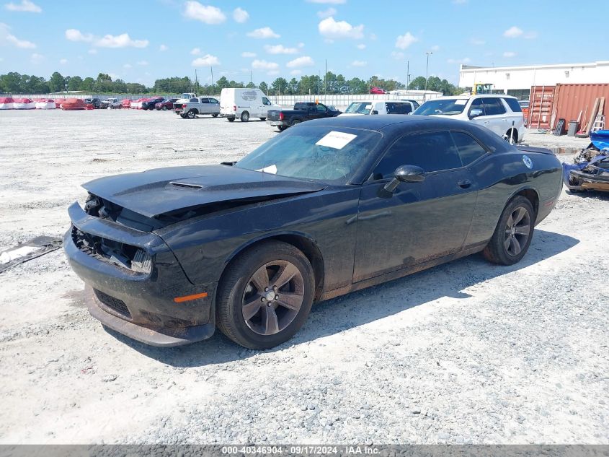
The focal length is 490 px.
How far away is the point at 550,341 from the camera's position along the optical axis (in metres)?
3.63

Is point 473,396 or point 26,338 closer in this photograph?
point 473,396

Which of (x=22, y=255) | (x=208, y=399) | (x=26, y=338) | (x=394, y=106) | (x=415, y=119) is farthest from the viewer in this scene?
(x=394, y=106)

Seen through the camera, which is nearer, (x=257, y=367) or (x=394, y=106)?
(x=257, y=367)

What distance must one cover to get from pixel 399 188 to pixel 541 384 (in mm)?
1773

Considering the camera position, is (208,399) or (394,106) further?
(394,106)

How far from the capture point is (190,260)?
2.98 m

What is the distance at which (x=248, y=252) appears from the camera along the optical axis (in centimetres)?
322

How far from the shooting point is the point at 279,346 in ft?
11.5

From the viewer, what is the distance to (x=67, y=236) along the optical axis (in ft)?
12.4

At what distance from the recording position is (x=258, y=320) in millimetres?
3467

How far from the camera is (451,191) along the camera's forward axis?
4426mm

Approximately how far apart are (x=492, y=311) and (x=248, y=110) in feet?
102

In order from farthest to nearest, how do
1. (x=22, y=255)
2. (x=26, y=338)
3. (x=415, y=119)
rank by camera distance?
(x=22, y=255)
(x=415, y=119)
(x=26, y=338)

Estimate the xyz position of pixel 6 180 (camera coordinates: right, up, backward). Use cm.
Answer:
(-623, 101, -1023)

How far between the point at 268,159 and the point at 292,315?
1554 mm

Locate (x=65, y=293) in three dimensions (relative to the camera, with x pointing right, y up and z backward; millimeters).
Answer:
(-2143, -583, -4391)

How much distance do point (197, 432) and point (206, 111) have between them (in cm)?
3886

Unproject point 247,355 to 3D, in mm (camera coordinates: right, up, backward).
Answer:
(-394, -877, -3379)

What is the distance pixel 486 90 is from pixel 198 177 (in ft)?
156

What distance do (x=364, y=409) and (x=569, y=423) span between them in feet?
3.73

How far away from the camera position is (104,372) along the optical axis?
124 inches

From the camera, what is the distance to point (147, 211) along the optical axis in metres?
3.03
